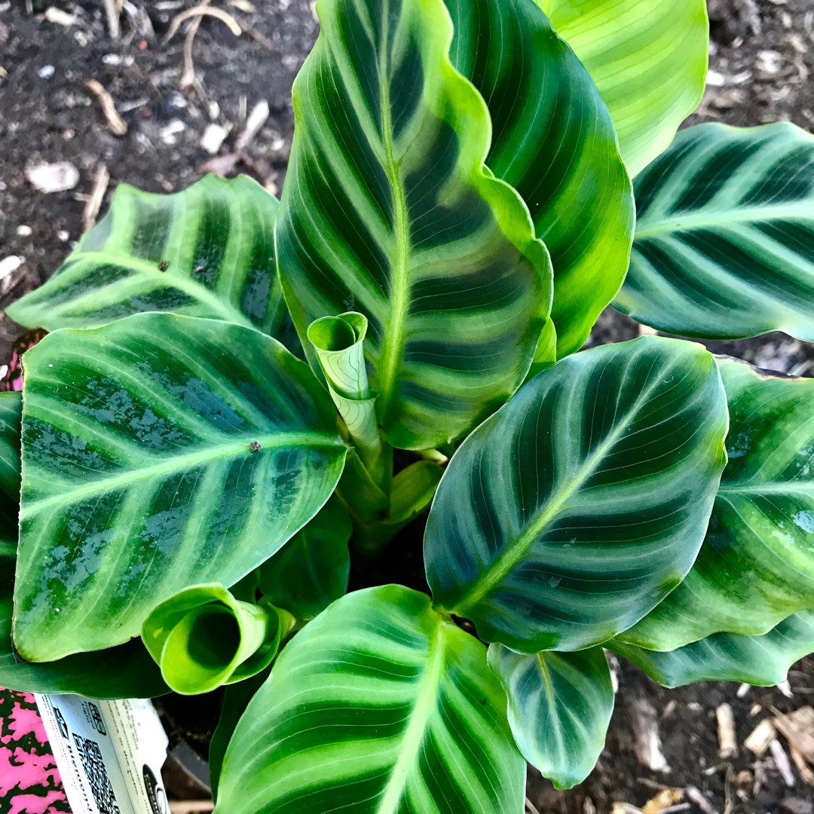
**Not the length, the width: how wide is the leaf midrib seen at <182, 464>?**
approx. 4 millimeters

**Estimate the green striped leaf seen at <158, 469>'s real width, not how big it looks in the image.**
approx. 94 millimeters

**Quick one: is the unfurling leaf cone seen at <212, 638> under 12 millimeters wide? (Y/N)**
N

**How long would the leaf midrib seen at <182, 464> be if I held it up to a ruler?**
approx. 101 millimeters

